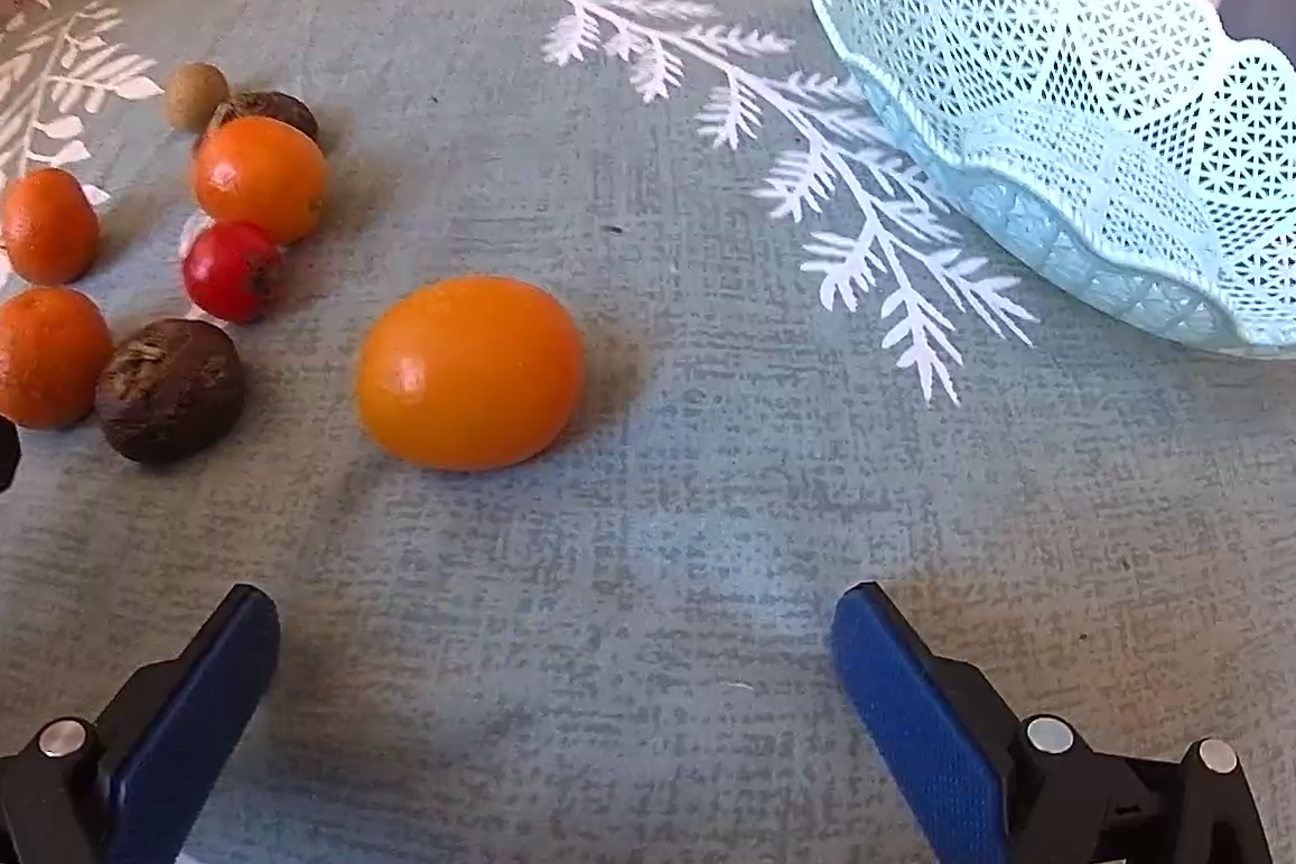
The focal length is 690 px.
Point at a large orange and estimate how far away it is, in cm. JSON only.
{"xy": [472, 375], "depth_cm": 11.9}
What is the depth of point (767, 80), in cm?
21.6
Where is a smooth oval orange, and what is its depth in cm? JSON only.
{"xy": [42, 345], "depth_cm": 13.5}
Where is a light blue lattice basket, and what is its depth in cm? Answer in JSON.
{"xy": [1032, 92], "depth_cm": 19.8}
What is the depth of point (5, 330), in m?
0.13
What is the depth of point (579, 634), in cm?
11.5
